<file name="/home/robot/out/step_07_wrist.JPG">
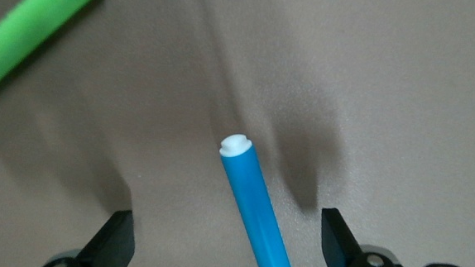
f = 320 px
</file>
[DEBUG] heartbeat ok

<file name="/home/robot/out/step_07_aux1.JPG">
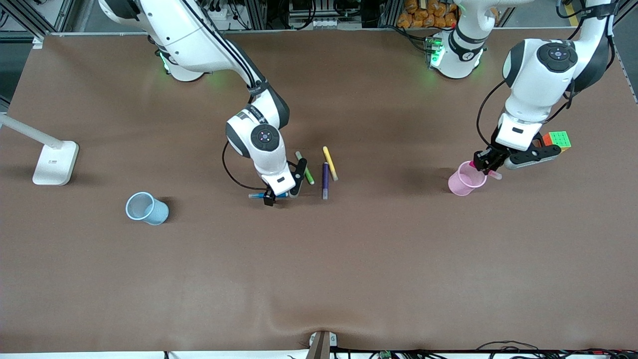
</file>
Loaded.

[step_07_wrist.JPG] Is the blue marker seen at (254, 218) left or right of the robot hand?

right

